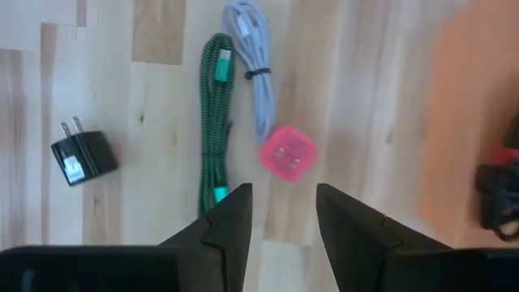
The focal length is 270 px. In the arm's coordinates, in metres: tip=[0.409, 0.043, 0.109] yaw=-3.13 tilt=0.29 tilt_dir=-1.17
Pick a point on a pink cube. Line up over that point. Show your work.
Pink cube: at (287, 152)
Where the gripper would land: (288, 163)
Offset right in the image ≈ -0.001 m
Offset up in the image ≈ 0.008 m
Image right, in the arm's axes = (cos(yaw), sin(yaw)) = (cos(-3.13), sin(-3.13)) = (-1.000, -0.012)
Image up, in the arm's axes = (-sin(yaw), cos(yaw)) = (0.012, -1.000)
Move = offset right · image right + offset up · image up = -0.001 · (-1.000, -0.012) + 0.008 · (0.012, -1.000) = (0.001, -0.008) m
New position = tip + move = (0.409, 0.043) + (0.001, -0.008) = (0.410, 0.035) m
Distance to move = √(0.001² + (-0.008)²) = 0.008 m
Lined up before the move (within 0.02 m)? 0.008 < 0.02, so yes
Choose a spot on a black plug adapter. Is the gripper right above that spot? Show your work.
Black plug adapter: at (83, 156)
Where the gripper would land: (288, 163)
Offset right in the image ≈ -0.164 m
Offset up in the image ≈ 0.001 m
Image right, in the arm's axes = (cos(yaw), sin(yaw)) = (cos(-3.13), sin(-3.13)) = (-1.000, -0.012)
Image up, in the arm's axes = (-sin(yaw), cos(yaw)) = (0.012, -1.000)
Move = offset right · image right + offset up · image up = -0.164 · (-1.000, -0.012) + 0.001 · (0.012, -1.000) = (0.164, 0.001) m
New position = tip + move = (0.409, 0.043) + (0.164, 0.001) = (0.573, 0.044) m
Distance to move = √(0.164² + 0.001²) = 0.164 m
Lined up (within 0.02 m)? 0.164 ≥ 0.02, so no
